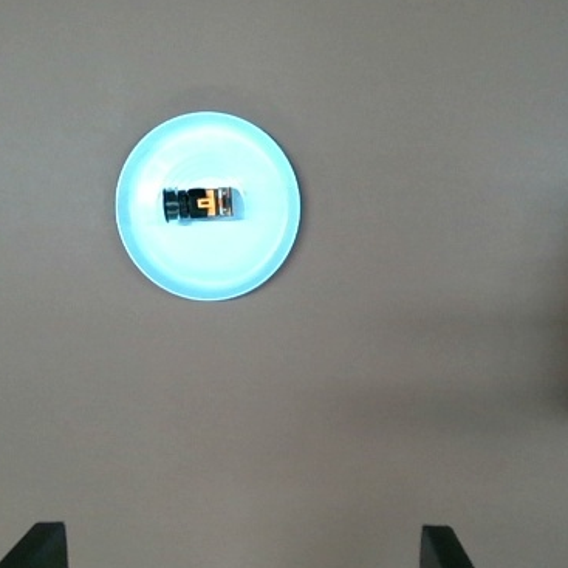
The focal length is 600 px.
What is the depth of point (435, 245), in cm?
61.3
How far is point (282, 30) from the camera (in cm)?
58.5
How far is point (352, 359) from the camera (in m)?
0.64
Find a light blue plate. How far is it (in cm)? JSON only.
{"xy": [203, 259], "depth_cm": 61.5}
